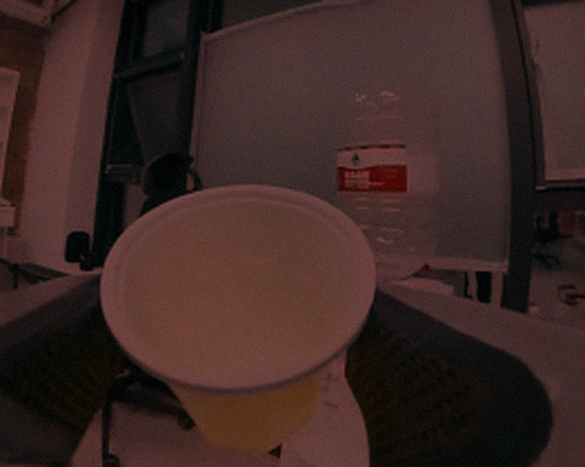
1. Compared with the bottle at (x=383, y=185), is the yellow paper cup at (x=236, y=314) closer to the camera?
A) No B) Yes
B
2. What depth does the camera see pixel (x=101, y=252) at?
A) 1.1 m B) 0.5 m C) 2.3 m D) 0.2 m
C
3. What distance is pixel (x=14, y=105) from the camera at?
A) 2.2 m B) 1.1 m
A
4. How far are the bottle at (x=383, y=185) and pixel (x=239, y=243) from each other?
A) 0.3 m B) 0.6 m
B
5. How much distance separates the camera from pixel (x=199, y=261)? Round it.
0.1 m
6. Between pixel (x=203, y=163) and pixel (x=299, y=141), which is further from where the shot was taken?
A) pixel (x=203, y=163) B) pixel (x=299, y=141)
A
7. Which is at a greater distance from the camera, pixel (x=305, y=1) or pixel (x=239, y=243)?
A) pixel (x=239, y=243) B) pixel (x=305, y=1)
B
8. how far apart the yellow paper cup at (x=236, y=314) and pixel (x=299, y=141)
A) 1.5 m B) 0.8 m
A
